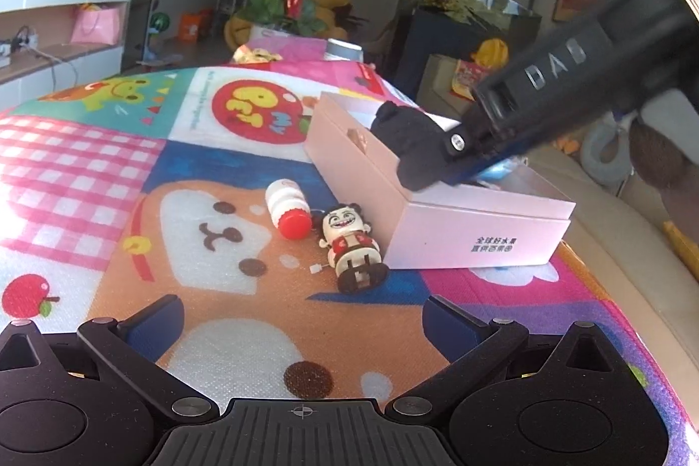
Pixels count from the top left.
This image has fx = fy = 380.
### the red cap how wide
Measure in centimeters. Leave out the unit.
2.2

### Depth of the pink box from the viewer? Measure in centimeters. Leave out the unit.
24.2

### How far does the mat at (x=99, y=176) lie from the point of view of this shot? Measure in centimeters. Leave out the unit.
25.2

